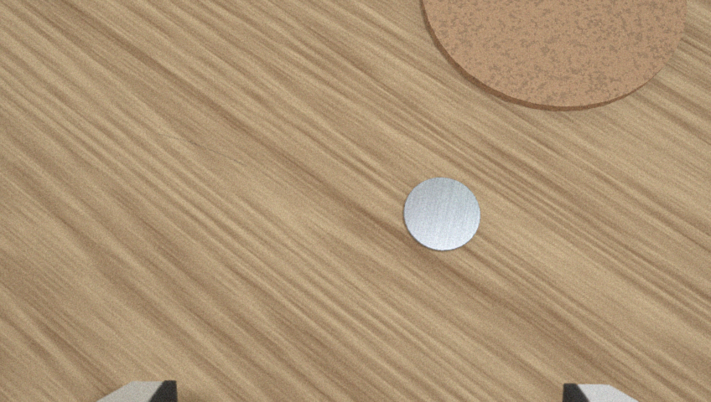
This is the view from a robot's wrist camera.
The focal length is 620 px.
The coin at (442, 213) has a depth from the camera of 20.9cm.
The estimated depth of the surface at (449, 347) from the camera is 19.7cm.
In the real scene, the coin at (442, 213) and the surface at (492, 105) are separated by 4.6cm, point to point.
